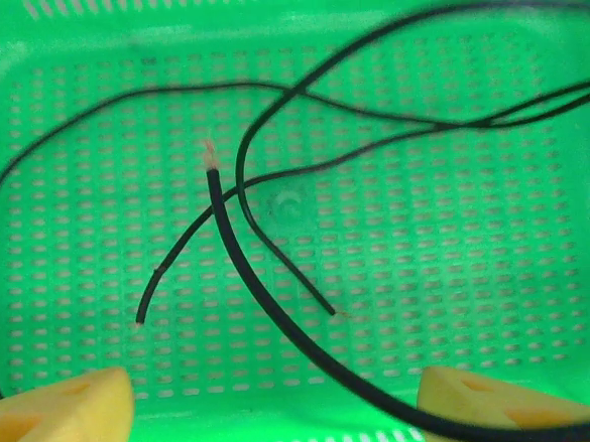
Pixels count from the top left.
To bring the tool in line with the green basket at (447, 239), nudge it right.
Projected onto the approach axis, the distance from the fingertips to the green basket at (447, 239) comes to 105 mm.
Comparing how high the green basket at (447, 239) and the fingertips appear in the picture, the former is higher.
